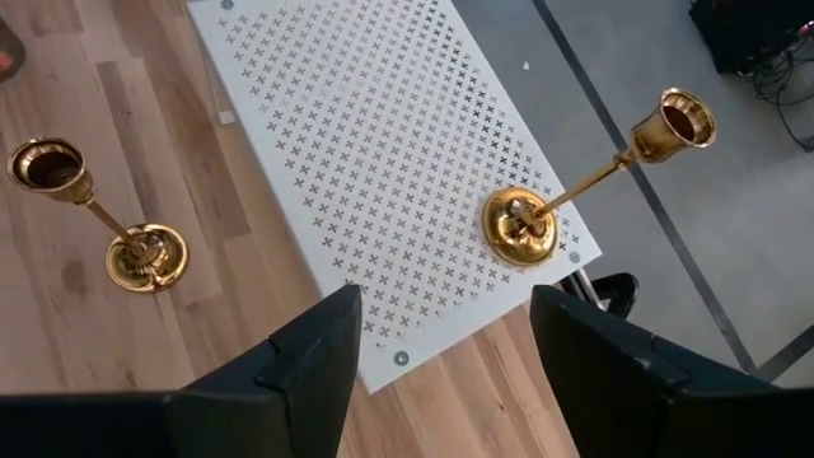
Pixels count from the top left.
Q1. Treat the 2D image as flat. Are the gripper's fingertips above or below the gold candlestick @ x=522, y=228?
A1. below

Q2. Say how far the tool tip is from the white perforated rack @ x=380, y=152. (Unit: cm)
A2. 23.0 centimetres

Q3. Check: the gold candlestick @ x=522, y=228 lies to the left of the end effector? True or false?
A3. false

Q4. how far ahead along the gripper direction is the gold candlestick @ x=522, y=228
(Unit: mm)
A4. 205 millimetres

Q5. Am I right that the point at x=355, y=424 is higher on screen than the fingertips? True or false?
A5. false

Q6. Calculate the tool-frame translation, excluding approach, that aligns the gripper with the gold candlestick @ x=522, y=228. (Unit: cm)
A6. right 7.2 centimetres, then down 5.7 centimetres

